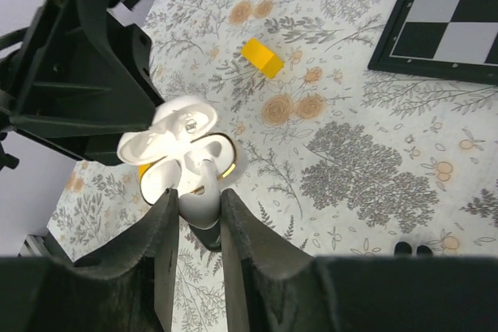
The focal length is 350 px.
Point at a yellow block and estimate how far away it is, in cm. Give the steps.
Pixel: (259, 55)
Endpoints: (245, 43), (277, 71)
Apparent size = √((277 − 245)² + (71 − 43)²) = 43 px
True size ≈ 5.5 cm
Distance from the camera = focal length × true size / apparent size = 350 × 5.5 / 43 = 44.8 cm
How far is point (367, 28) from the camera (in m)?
0.368
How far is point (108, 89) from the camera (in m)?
0.178
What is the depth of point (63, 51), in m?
0.203
